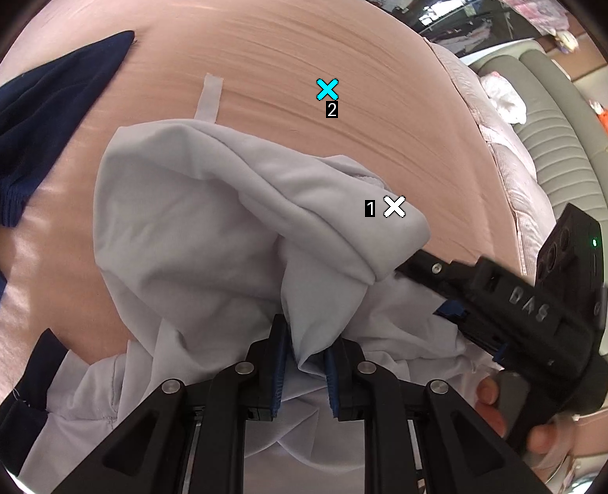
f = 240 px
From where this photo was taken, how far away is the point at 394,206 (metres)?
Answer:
0.091
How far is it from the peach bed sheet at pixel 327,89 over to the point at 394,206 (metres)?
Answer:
0.149
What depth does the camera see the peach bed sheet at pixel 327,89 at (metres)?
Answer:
0.178
